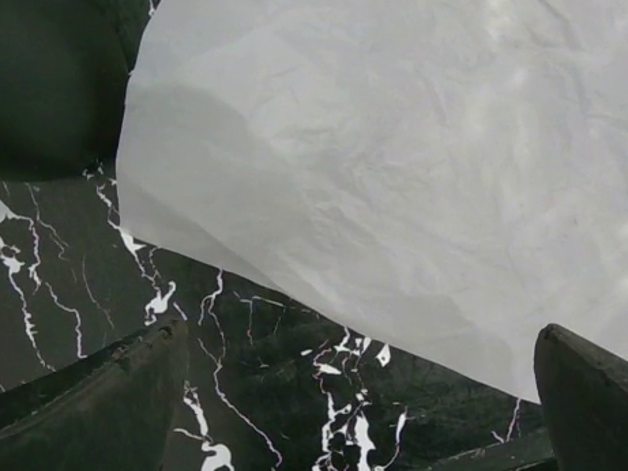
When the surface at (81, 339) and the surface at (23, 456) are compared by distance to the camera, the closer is the surface at (23, 456).
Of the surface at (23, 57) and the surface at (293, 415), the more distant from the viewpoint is the surface at (293, 415).
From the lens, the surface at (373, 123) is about 304 millimeters away.
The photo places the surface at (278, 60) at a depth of 292 millimeters.
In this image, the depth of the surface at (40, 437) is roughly 86 millimeters.
